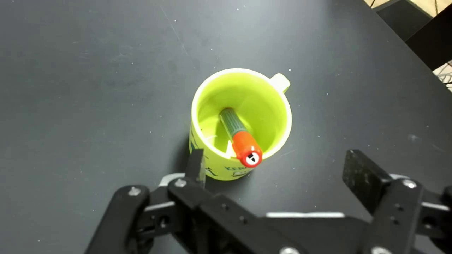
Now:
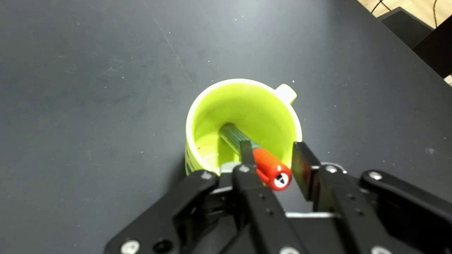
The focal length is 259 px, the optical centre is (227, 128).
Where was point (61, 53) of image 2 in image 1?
[74, 39]
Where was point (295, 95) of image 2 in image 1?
[289, 84]
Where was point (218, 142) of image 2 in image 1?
[217, 124]
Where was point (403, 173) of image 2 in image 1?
[385, 156]
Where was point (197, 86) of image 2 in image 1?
[200, 73]
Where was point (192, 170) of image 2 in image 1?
[195, 148]
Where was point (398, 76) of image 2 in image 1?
[388, 67]
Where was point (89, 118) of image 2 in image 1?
[102, 100]
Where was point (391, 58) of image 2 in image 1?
[383, 49]
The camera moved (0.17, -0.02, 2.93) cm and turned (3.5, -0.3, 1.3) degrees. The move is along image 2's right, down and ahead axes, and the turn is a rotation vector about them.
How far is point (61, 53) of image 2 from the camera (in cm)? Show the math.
In image 1: (74, 39)
Lens distortion: small
With the camera's turn undone = (74, 39) rotated by (-3.5, 0.3, -1.3) degrees = (77, 60)
Disparity in x = 77 - 61 = 16 px
Pixels from centre = 77 - 227 = -150 px
Depth = (focal length · move right - pixels from centre · move ahead) / disparity = (259 · 0.17 - (-150) · 2.93) / 16 = (44.03 - (-439.5)) / 16 = 483.53 / 16 = 30.2 cm
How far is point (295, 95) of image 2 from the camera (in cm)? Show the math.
In image 1: (289, 84)
Lens distortion: small
With the camera's turn undone = (289, 84) rotated by (-3.5, 0.3, -1.3) degrees = (289, 99)
Disparity in x = 289 - 295 = -6 px, too small to triangulate
Depth ≈ 23.5 cm
